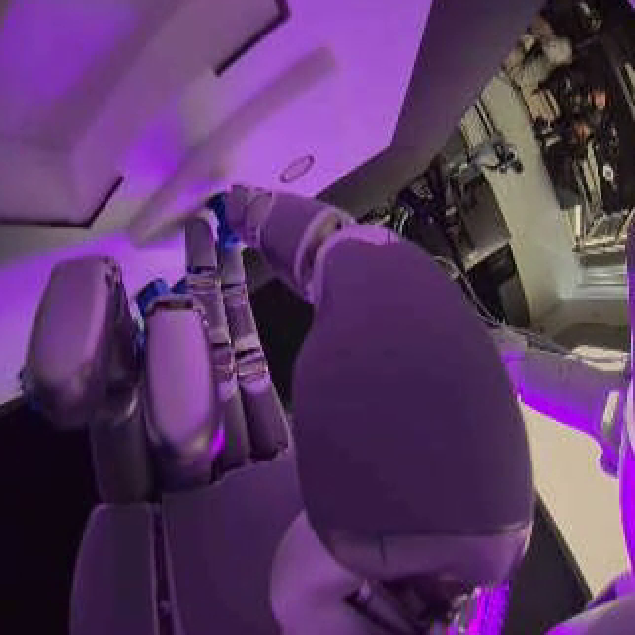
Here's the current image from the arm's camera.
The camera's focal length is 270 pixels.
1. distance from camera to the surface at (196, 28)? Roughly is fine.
32 mm
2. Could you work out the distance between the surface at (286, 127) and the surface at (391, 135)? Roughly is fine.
139 mm
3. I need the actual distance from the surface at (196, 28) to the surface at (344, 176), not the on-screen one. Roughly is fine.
221 mm
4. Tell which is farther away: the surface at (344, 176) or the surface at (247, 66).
the surface at (344, 176)
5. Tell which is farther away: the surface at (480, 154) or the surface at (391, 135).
the surface at (480, 154)
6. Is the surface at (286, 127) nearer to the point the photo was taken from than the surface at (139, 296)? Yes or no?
yes
